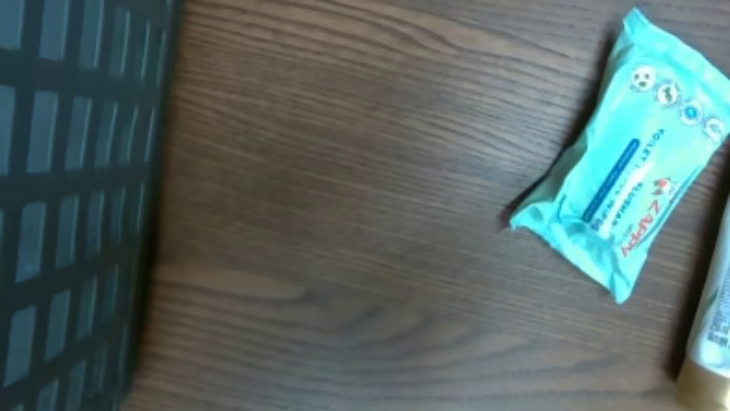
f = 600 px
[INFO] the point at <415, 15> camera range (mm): 332
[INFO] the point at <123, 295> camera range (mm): 308
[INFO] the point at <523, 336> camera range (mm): 340
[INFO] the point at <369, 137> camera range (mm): 341
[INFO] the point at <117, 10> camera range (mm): 252
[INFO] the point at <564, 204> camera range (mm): 302
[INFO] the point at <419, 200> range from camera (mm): 341
